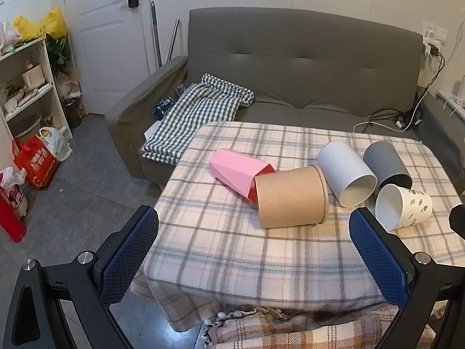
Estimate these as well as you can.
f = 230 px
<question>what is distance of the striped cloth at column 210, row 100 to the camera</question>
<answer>~972 mm.</answer>
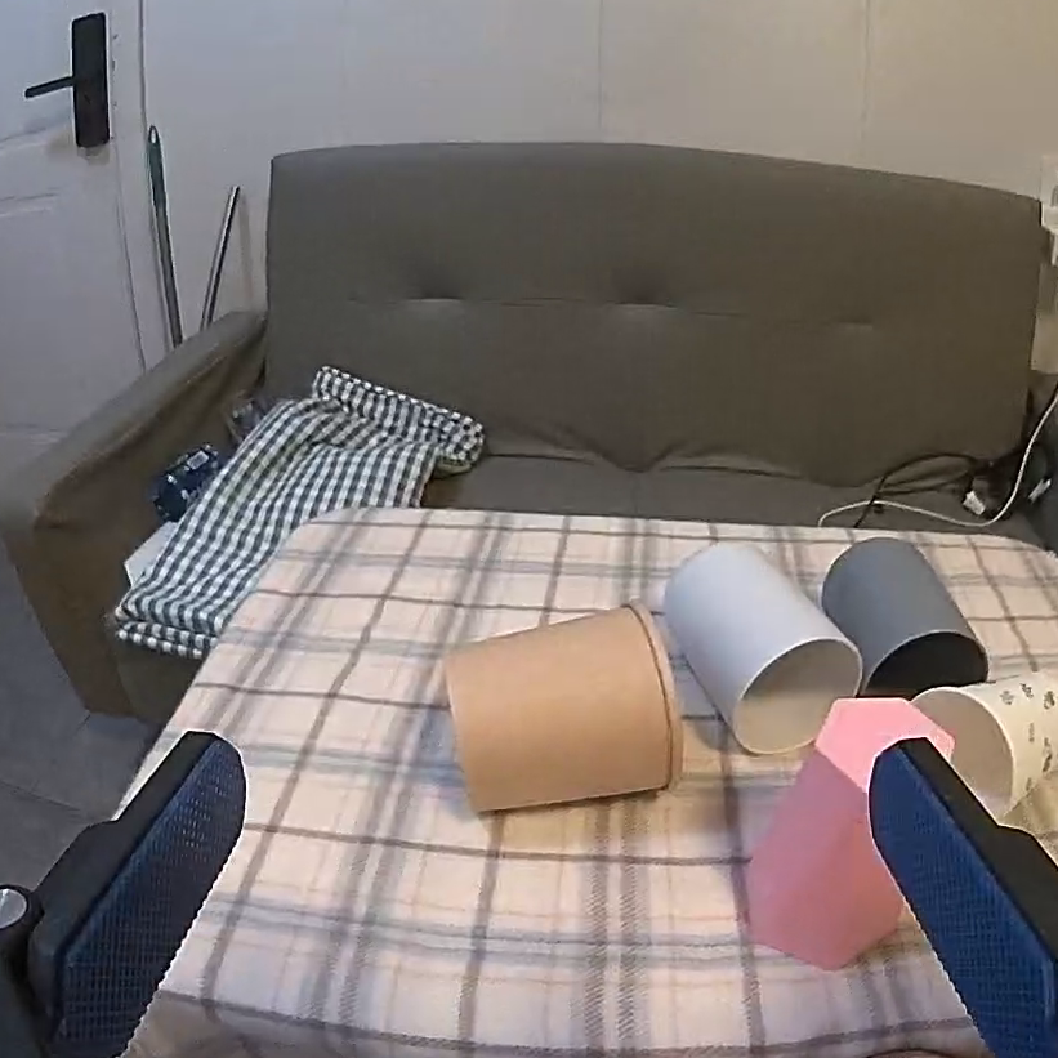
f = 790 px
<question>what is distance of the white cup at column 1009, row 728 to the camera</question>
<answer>~298 mm.</answer>
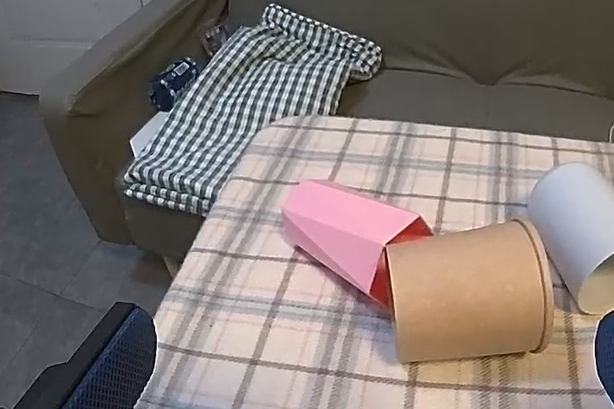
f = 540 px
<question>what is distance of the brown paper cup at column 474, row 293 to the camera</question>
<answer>~287 mm.</answer>
